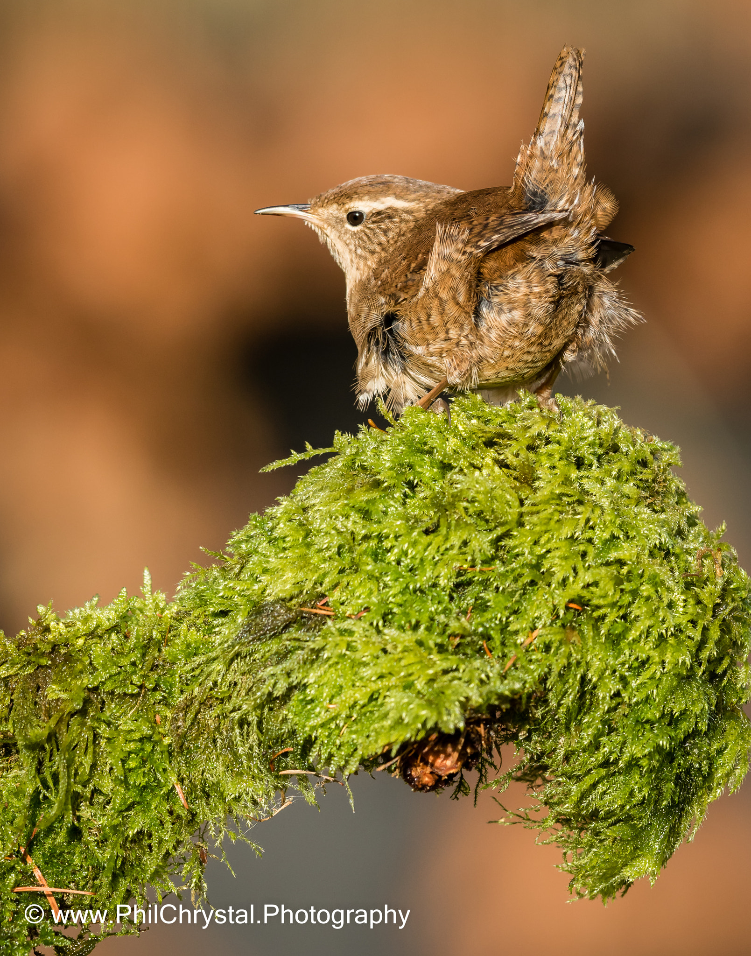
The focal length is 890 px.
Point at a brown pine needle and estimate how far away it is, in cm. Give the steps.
Location: (43, 884)
Opposite edges: (25, 851), (58, 915)
Apparent size = sqrt((58 - 25)^2 + (915 - 851)^2) = 72 px
Real size ≈ 1.2 cm
Depth = focal length * real size / apparent size = 890 * 1.2 / 72 = 14.8 cm
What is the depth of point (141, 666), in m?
0.15
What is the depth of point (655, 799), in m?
0.15
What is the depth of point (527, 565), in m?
0.15
